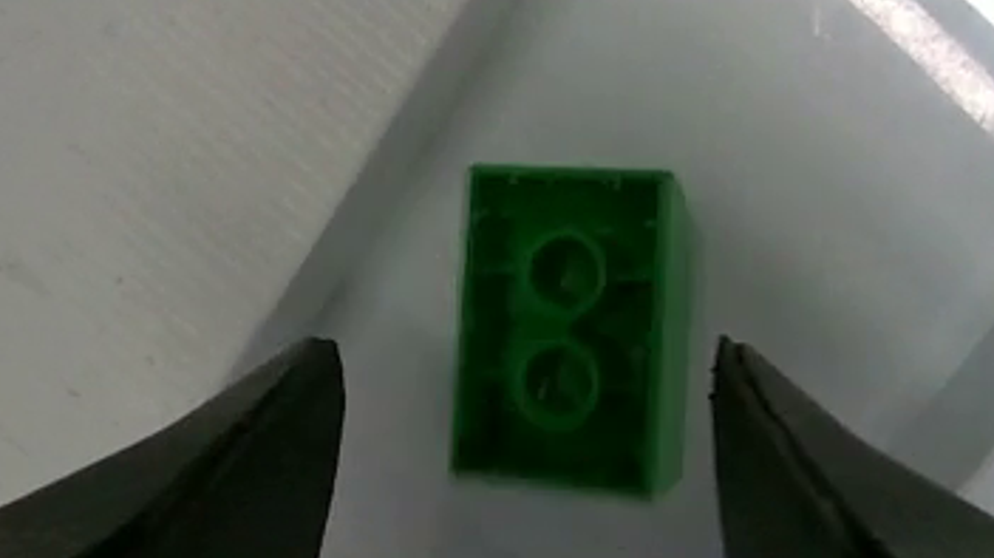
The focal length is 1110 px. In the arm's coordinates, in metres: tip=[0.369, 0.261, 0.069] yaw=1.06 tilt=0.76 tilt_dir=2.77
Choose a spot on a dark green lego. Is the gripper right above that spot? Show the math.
Dark green lego: at (573, 324)
Going straight down, the gripper lands at: (546, 339)
Error right in the picture ≈ 0.003 m
Error up in the picture ≈ 0.002 m
Picture right, in the arm's axes = (cos(yaw), sin(yaw)) = (cos(1.06), sin(1.06)) = (0.489, 0.872)
Picture up, in the arm's axes = (-sin(yaw), cos(yaw)) = (-0.872, 0.489)
Move = error right × picture right + error up × picture up = 0.003 × (0.489, 0.872) + 0.002 × (-0.872, 0.489) = (0.000, 0.004) m
Goal = tip + move = (0.369, 0.261) + (0.000, 0.004) = (0.369, 0.265) m
Length of the move = √(0.000² + 0.004²) = 0.004 m
Lined up (within 0.02 m)? 0.004 < 0.02, so yes
